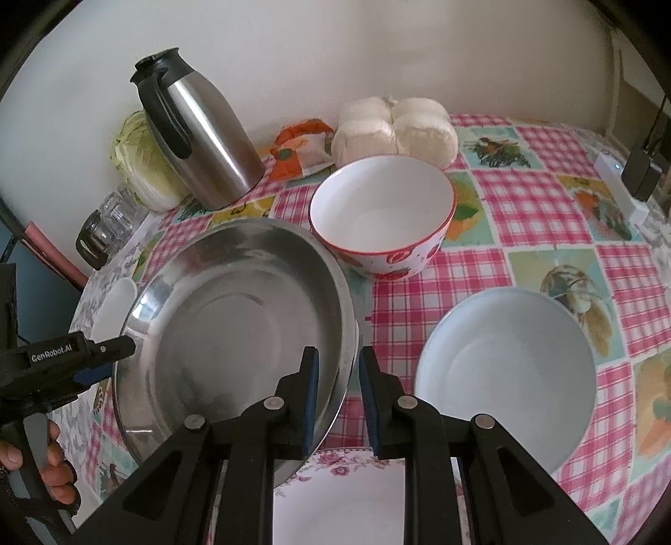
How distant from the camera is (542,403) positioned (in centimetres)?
10.6

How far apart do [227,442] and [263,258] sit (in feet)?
0.579

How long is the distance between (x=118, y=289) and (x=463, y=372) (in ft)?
1.262

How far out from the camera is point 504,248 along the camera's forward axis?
19.5cm

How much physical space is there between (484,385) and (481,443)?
0.091 meters

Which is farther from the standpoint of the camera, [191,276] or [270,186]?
[270,186]

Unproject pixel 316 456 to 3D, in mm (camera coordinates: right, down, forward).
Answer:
(-11, 103, 132)

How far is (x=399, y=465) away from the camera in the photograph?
0.412 ft

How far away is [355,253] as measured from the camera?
161 millimetres

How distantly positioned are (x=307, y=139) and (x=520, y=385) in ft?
1.177

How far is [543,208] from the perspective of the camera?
19.8 cm

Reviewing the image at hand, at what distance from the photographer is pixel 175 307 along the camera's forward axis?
22.8cm

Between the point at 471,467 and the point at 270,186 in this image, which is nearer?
the point at 471,467

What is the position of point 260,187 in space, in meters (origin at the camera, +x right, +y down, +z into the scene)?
(-0.113, -0.153, 0.358)

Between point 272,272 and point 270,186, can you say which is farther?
point 270,186

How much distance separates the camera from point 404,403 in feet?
0.250

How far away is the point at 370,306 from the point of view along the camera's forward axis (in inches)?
8.16

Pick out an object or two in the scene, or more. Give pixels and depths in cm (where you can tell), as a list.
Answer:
- steel thermos jug [201, 138]: 26.8 cm
- strawberry-patterned bowl [381, 218]: 22.8 cm
- floral plate [347, 498]: 13.0 cm
- pale blue bowl [503, 373]: 12.8 cm
- wide steel basin [235, 318]: 20.5 cm
- white power strip [620, 188]
